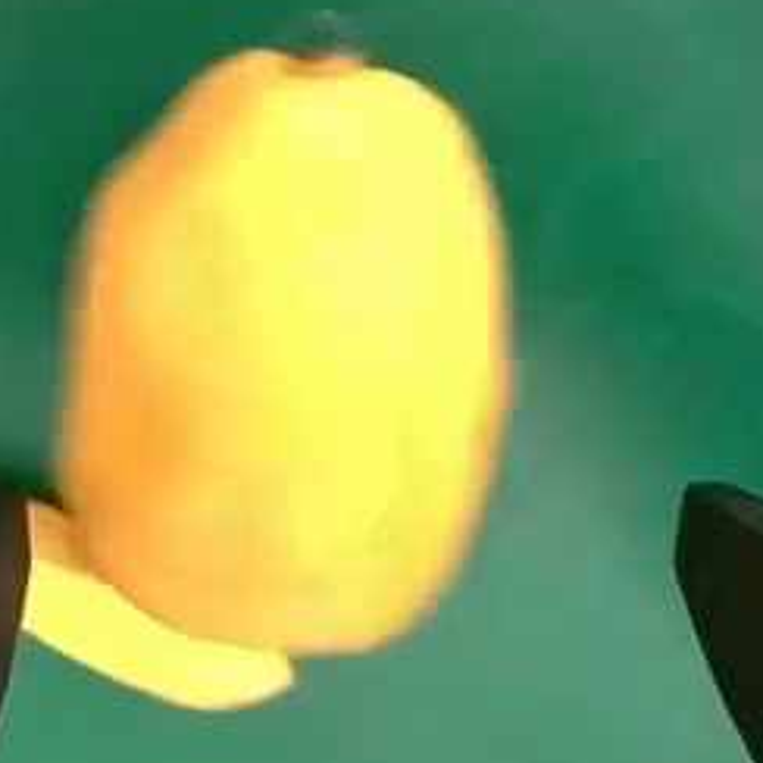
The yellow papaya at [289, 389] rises 1.4 in from the tabletop.
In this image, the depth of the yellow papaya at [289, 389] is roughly 4.1 in.
